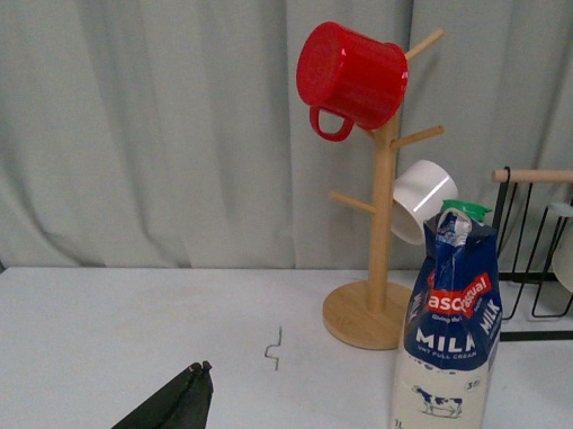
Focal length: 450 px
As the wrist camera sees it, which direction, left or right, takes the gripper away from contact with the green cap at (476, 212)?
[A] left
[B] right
[A]
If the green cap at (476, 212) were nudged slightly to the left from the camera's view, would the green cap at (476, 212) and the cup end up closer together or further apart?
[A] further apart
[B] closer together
[B]
